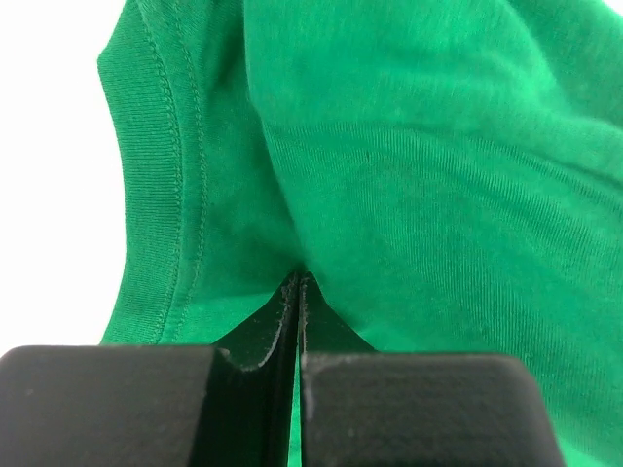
[request] The spot at (110,32) and the spot at (86,281): how much farther off is the second one? Use centimetres. A rough figure will do. Leave out the unit.
[reply] 3
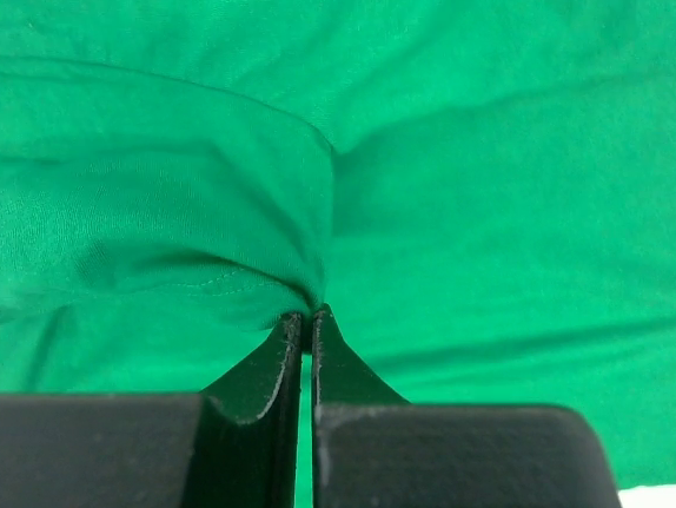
[request] The spot at (339,83) and the spot at (147,349): how much farther off is the second one? Use centimetres. A rough figure will do. Leave out the unit.
[reply] 5
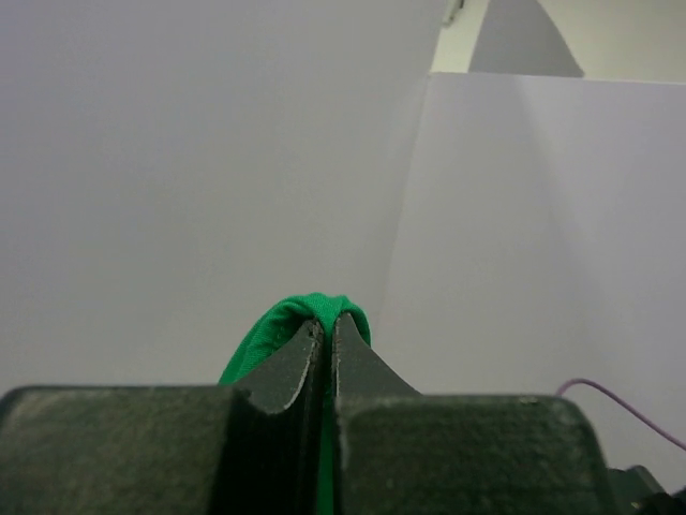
[request] The spot at (386,298) and the spot at (508,57): how much farther off is the second one? Use centimetres. A rough figure will do. Leave out the unit.
[reply] 37
